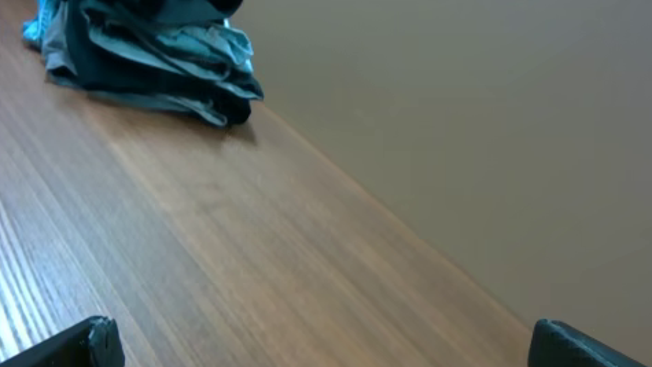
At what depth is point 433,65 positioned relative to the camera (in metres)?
0.647

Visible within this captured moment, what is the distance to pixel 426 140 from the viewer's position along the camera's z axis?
0.661 metres

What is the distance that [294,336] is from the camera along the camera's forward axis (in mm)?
374

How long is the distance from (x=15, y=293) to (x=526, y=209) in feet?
1.811

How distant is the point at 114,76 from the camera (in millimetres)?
552

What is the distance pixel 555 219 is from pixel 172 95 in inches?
20.73

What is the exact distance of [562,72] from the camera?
1.791 ft

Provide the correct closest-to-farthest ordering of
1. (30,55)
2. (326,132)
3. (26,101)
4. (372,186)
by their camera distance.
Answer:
1. (26,101)
2. (30,55)
3. (372,186)
4. (326,132)

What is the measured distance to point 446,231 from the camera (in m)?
0.651

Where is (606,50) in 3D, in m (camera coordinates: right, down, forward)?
(0.329, -0.157, 0.516)

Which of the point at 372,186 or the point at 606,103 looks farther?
the point at 372,186

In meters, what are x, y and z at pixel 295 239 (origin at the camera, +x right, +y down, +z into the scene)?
(-0.034, 0.063, 0.501)

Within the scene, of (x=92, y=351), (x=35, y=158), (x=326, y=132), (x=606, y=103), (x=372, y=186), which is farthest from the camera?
(x=326, y=132)

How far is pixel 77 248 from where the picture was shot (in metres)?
0.342

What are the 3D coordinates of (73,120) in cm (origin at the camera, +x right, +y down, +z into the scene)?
(-27.9, -7.0, 48.8)

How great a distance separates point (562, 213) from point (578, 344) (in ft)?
1.773

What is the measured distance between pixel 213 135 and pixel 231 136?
31mm

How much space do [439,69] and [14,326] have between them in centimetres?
57.1

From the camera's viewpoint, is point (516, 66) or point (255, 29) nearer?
point (516, 66)

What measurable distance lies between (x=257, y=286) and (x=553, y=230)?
38.8cm

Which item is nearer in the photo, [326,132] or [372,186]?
[372,186]

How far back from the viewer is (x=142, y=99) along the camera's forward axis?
59.0 centimetres

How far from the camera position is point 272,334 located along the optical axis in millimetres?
364
